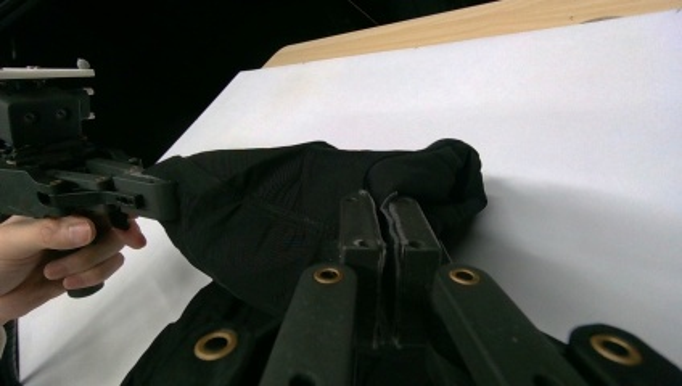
the spot at 399,164 z-depth	136 mm
the spot at 115,180 distance from the spot at 584,184	262 mm
range to the spot at 29,295	253 mm
